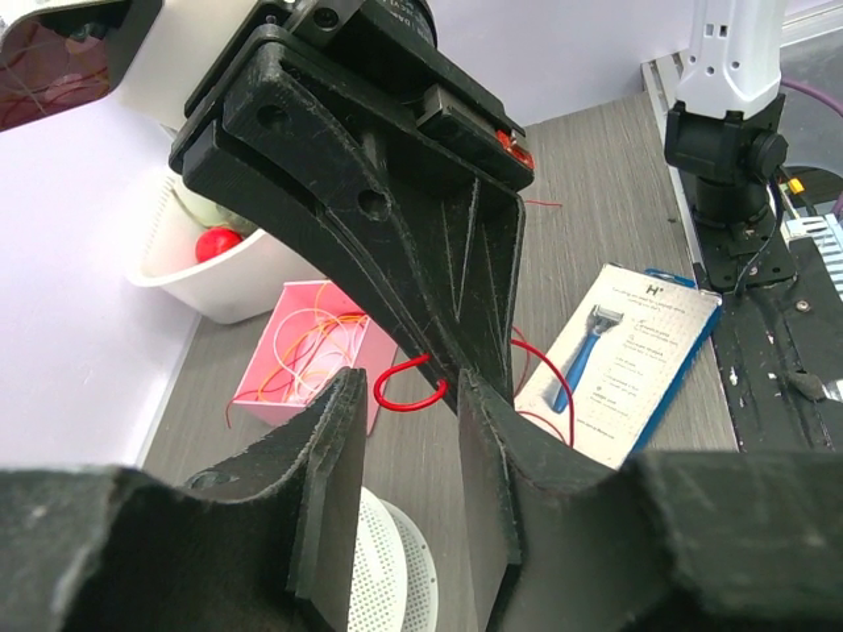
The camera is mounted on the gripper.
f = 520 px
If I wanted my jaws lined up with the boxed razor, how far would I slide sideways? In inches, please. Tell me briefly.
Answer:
Looks like 7.6 inches right.
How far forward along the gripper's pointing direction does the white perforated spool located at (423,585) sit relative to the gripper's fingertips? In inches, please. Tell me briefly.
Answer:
About 1.1 inches along the axis.
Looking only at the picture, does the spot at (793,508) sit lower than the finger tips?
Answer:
Yes.
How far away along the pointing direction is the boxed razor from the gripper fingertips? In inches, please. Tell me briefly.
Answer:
Roughly 7.9 inches ahead of the tips.
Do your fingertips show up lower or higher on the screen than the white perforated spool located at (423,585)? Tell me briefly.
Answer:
The fingertips are higher in the 2D image.
